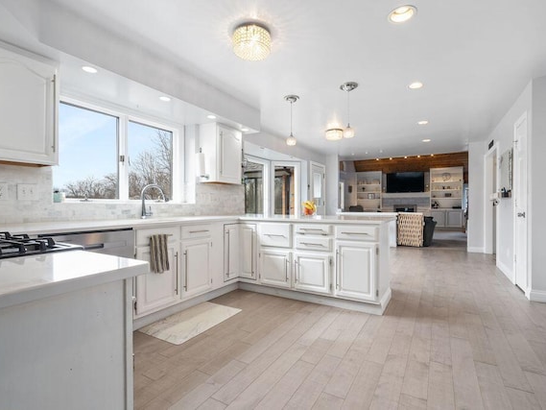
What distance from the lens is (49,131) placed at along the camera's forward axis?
2206 millimetres

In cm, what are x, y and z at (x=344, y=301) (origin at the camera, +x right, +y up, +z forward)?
(75, -101, 297)

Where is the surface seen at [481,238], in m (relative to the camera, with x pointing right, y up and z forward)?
(4.68, -0.75, 6.33)

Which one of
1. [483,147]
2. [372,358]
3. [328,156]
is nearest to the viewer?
[372,358]

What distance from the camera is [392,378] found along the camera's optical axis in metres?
1.79

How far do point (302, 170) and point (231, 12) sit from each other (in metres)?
5.58

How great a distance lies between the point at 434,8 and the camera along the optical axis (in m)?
2.06

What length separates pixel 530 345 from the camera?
7.09 ft

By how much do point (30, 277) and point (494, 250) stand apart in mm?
7678

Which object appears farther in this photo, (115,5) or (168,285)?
(168,285)

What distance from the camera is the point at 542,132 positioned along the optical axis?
3.13 meters

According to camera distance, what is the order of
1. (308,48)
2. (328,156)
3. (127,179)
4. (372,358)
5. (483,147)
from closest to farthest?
(372,358)
(308,48)
(127,179)
(483,147)
(328,156)

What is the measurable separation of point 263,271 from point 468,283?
2.85 metres

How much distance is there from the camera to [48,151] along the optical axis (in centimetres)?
221

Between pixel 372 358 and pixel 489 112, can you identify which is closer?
pixel 372 358

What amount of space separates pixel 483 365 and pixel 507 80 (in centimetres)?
315

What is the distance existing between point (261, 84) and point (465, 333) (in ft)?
10.7

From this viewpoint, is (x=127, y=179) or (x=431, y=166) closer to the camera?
(x=127, y=179)

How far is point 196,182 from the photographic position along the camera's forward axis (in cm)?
390

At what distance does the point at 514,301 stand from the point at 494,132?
3.62m

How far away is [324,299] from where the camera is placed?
10.2ft

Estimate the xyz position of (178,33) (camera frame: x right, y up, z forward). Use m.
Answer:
(-0.78, 1.42, 2.41)

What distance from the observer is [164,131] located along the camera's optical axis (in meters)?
3.79
